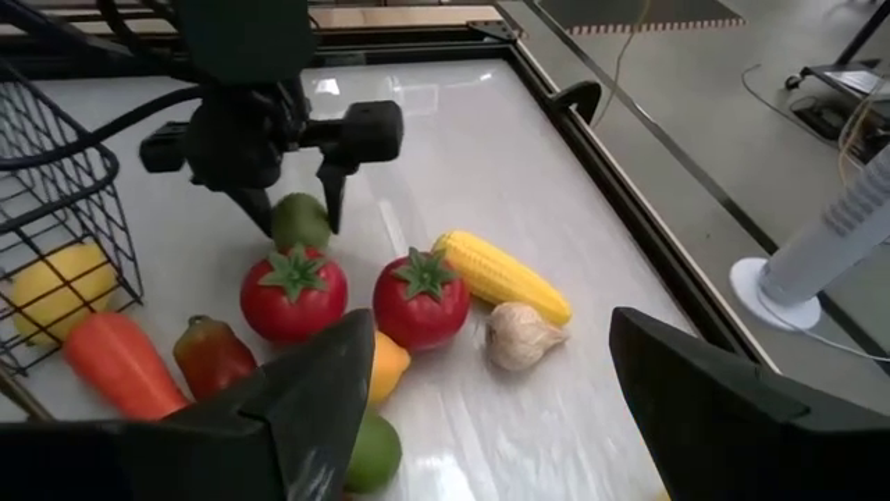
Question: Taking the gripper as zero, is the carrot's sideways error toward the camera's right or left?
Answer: left

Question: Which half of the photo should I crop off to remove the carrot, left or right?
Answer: left

